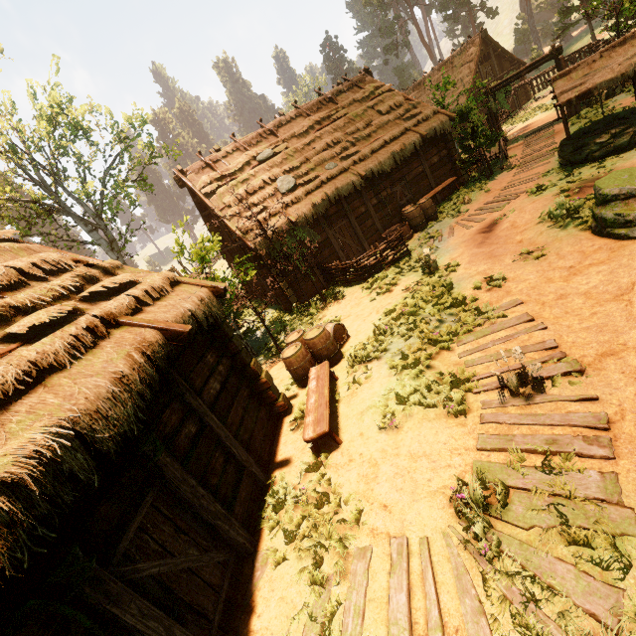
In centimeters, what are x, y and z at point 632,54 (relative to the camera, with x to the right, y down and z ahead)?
(894, -750, 904)

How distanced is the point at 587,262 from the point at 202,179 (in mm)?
14870

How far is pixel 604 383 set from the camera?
14.7 ft

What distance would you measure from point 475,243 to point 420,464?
8.13 m

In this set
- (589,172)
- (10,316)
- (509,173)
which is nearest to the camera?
(10,316)

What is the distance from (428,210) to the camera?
1441cm

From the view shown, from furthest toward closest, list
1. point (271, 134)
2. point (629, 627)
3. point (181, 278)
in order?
point (271, 134)
point (181, 278)
point (629, 627)

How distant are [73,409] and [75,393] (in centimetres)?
27

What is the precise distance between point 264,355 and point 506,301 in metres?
8.35

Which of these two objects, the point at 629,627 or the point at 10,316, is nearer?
the point at 629,627

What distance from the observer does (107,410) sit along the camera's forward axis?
3.53 meters

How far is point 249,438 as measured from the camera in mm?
6320

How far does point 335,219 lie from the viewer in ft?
48.4

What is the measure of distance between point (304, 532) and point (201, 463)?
6.06 ft

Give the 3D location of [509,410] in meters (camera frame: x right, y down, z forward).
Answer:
(2.87, 1.39, 4.77)

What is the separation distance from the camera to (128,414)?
3744 mm

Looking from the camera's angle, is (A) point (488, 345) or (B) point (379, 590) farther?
(A) point (488, 345)

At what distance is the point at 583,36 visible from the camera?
41.8 m

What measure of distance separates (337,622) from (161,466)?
9.21ft

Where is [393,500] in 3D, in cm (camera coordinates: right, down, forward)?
(106, 258, 450)

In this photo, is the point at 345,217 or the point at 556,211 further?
the point at 345,217

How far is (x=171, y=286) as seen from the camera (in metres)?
6.49

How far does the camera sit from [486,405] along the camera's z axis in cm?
503
